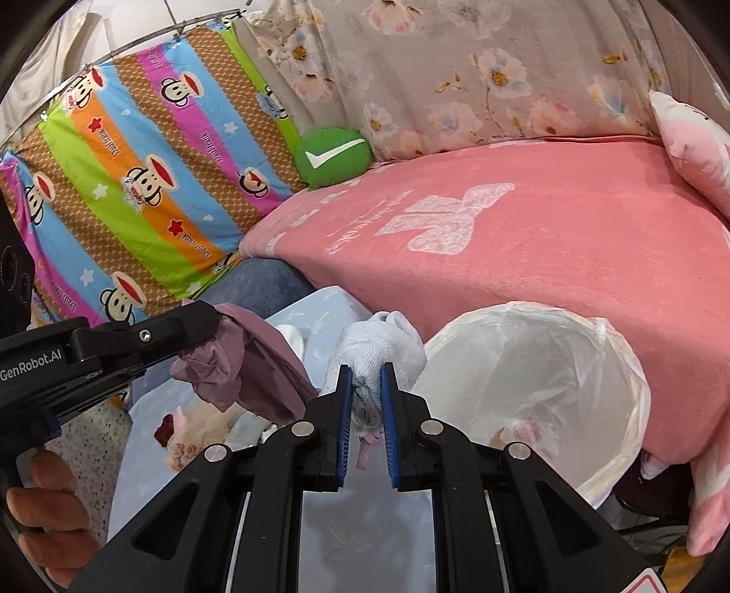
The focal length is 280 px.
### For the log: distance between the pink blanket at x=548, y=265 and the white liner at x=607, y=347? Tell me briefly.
Around 12.7 cm, point to point.

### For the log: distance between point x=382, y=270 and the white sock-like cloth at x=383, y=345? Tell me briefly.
Around 35.2 cm, point to point.

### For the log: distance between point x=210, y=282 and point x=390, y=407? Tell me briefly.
Around 116.6 cm, point to point.

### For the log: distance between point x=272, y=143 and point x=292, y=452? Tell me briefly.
Around 133.3 cm, point to point.

